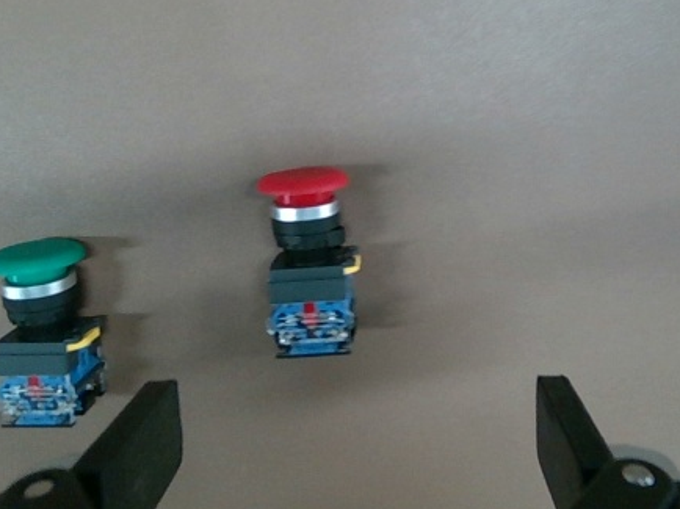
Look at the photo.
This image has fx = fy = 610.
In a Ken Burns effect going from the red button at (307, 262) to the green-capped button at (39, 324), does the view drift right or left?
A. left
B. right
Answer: A.
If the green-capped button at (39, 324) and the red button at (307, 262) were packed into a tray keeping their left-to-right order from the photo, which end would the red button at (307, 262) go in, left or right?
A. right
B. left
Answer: A.
